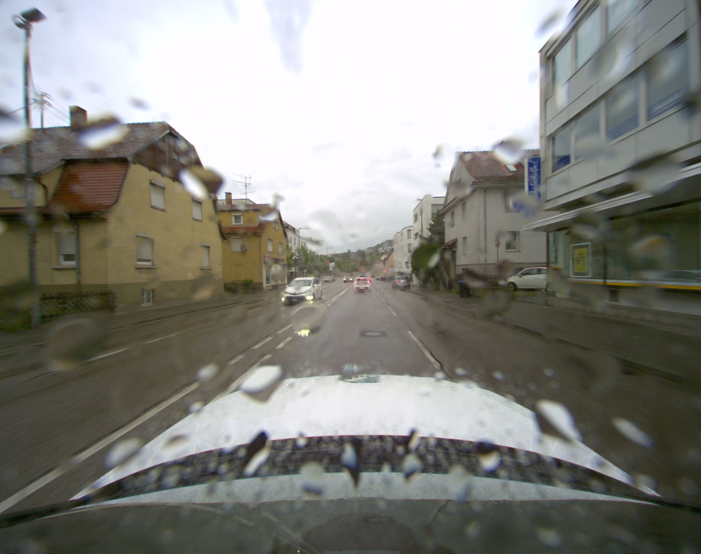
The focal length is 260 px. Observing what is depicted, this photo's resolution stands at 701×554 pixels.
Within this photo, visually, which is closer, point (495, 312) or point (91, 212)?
point (495, 312)

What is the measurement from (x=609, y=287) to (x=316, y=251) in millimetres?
69746

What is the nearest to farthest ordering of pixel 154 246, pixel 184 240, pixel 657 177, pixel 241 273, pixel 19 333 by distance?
pixel 657 177 < pixel 19 333 < pixel 154 246 < pixel 184 240 < pixel 241 273

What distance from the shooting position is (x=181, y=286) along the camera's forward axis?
52.5 ft

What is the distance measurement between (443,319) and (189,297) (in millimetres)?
15615

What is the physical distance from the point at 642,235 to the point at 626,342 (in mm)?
5120

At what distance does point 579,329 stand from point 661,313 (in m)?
2.37

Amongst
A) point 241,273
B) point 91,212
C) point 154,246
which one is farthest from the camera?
point 241,273

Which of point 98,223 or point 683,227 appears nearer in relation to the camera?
point 683,227

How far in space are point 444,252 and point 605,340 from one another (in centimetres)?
2134

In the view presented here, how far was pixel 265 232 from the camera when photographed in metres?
29.7

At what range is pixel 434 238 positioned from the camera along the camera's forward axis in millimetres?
28824

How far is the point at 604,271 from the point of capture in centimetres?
949

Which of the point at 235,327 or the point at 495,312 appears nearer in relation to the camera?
the point at 235,327

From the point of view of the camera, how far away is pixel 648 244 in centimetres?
736

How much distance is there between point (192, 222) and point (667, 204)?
21392 millimetres

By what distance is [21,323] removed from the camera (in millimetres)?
8480

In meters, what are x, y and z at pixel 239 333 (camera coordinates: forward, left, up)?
(7.46, 3.31, -1.62)

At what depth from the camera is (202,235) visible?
18174 millimetres

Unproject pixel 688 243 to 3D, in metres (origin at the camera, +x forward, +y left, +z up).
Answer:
(6.99, -8.87, 0.84)

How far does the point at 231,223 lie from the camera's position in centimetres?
2859

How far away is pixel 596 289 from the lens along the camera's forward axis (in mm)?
9406

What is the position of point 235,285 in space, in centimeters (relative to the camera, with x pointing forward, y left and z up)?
(2613, 1193, -95)
